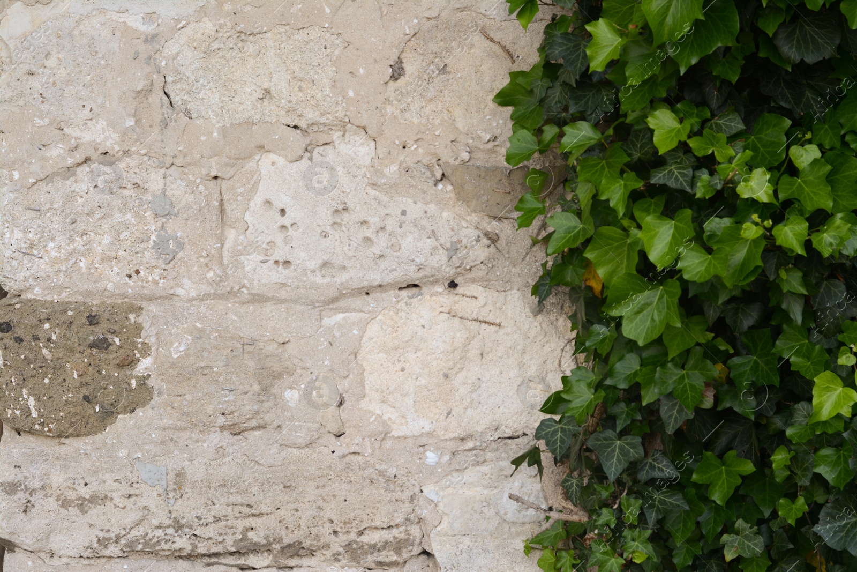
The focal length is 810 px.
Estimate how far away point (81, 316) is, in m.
1.03
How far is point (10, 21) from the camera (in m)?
1.02
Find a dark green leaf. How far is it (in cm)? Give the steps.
Pixel: (808, 38)
Opposite edges: (775, 44), (841, 32)
Apparent size = sqrt((841 - 775)**2 + (44 - 32)**2) = 67 px
Real size ~ 6.9 cm
Depth = focal length * real size / apparent size = 810 * 6.9 / 67 = 83.4 cm
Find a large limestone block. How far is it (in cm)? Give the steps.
Pixel: (343, 228)
Opposite edges: (227, 207), (489, 244)
Apparent size = sqrt((489 - 227)**2 + (244 - 207)**2) = 265 px
Real size ~ 33.7 cm
Depth = focal length * real size / apparent size = 810 * 33.7 / 265 = 103.0 cm
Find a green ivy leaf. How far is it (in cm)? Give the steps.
Pixel: (652, 313)
Opposite edges: (628, 337), (679, 286)
Apparent size = sqrt((679 - 628)**2 + (337 - 286)**2) = 72 px
Real size ~ 7.8 cm
Depth = focal length * real size / apparent size = 810 * 7.8 / 72 = 87.8 cm
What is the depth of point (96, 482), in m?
1.03
